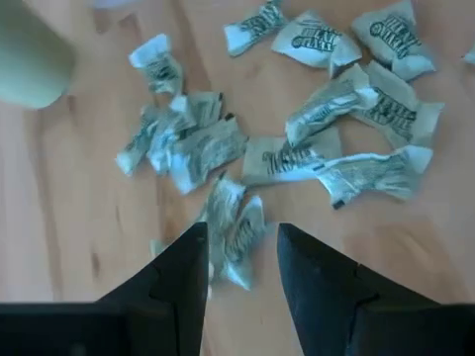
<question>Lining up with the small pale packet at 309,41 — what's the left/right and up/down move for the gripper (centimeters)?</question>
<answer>Right by 4.8 centimeters and up by 6.9 centimeters.</answer>
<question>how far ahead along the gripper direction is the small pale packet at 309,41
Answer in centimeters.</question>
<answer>Approx. 11.8 centimeters.</answer>
